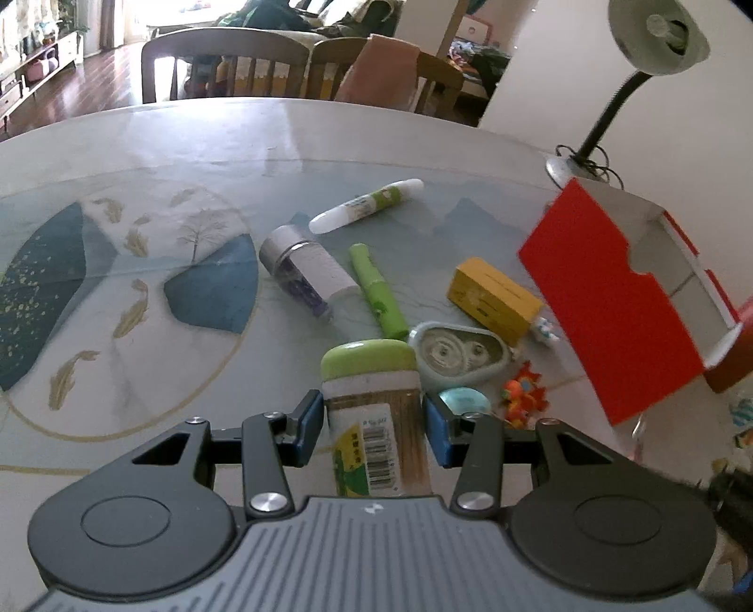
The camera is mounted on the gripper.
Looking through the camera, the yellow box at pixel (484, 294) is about 9.8 inches away.
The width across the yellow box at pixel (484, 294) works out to 1.6 inches.
